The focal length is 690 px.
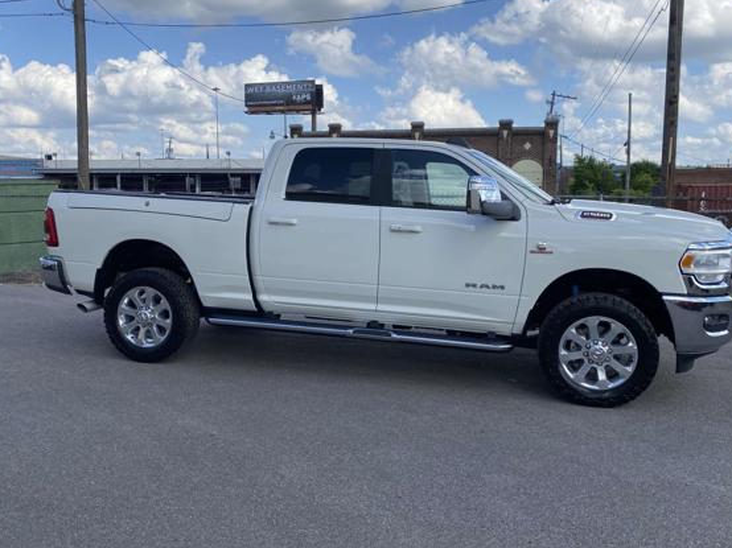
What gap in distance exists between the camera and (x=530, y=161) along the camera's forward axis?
1635 inches

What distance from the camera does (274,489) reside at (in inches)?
150

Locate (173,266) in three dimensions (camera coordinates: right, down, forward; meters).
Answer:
(-1.84, -0.08, 6.59)

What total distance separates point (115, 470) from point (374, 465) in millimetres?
1513

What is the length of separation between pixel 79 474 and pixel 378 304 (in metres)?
2.63

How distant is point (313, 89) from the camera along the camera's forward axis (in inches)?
2043

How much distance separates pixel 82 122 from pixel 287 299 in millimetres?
12921

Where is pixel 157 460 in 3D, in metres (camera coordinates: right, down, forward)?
(-1.26, 1.13, 4.18)

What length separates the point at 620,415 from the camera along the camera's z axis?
5.15 meters

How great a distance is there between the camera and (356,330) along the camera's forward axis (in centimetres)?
575

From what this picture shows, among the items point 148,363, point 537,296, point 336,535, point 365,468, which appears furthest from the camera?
point 148,363

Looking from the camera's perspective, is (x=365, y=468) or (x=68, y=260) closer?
(x=365, y=468)

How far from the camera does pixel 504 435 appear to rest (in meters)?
4.68

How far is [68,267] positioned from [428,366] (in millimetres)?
3555

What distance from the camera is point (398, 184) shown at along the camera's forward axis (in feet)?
18.7

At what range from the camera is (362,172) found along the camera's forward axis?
5.79 metres

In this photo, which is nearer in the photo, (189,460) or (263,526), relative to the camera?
(263,526)

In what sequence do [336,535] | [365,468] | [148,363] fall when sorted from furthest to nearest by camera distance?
[148,363] > [365,468] > [336,535]

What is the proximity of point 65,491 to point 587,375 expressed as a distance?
371 cm

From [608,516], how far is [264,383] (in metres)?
3.10

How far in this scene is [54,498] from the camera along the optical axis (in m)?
3.67

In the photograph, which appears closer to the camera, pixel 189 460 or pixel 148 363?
pixel 189 460

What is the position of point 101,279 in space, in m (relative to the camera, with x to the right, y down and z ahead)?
(-2.54, 0.05, 6.59)
